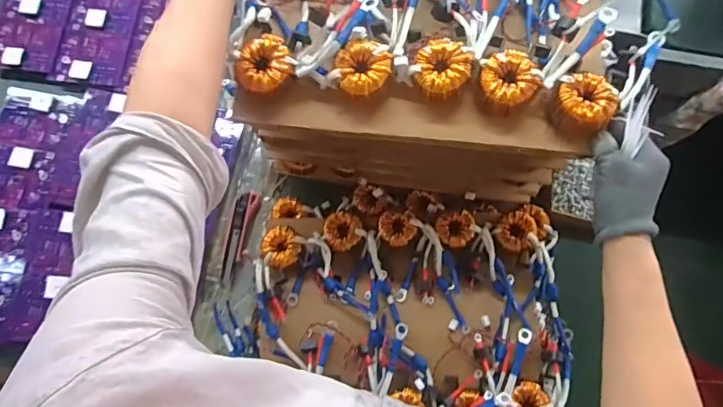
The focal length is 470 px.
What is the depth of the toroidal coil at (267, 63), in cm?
48.3
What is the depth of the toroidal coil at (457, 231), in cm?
70.2
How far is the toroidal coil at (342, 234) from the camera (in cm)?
70.3
